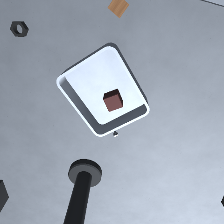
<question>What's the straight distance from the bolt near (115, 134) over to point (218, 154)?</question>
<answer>Approximately 26.6 centimetres.</answer>
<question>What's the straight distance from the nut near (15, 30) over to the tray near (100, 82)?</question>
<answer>Approximately 18.6 centimetres.</answer>
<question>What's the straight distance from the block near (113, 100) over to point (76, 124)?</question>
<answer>Approximately 12.6 centimetres.</answer>
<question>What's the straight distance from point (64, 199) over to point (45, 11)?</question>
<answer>Approximately 51.1 centimetres.</answer>
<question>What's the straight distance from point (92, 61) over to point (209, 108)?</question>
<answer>Approximately 27.3 centimetres.</answer>
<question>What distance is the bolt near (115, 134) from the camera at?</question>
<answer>About 45.1 centimetres from the camera.</answer>
